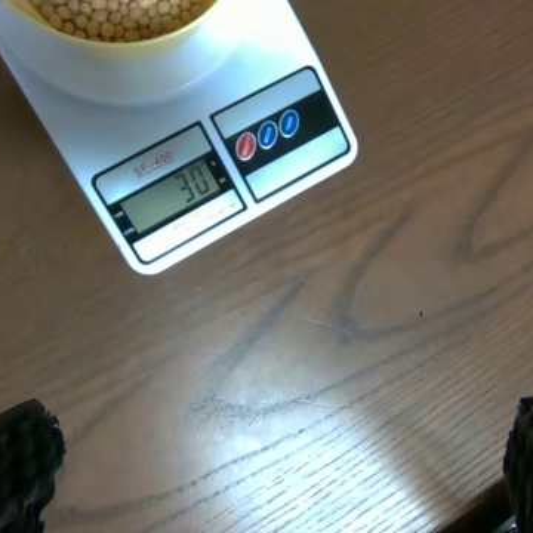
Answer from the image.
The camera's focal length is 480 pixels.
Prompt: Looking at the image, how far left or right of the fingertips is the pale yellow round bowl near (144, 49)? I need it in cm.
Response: Something like 6 cm left.

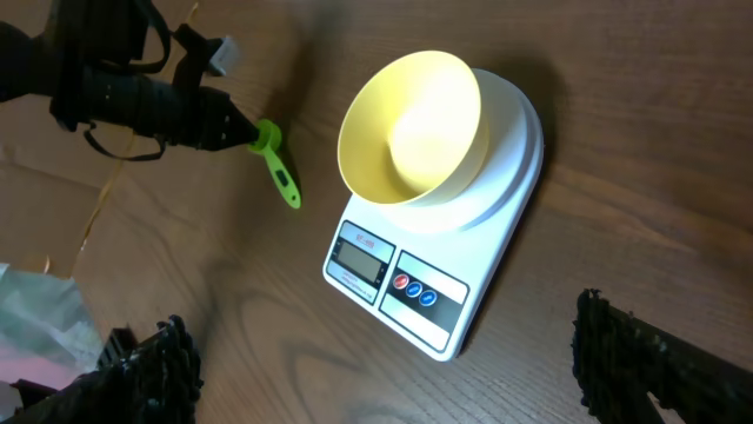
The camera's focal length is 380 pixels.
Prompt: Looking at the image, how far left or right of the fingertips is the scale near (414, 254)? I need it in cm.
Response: Something like 3 cm right.

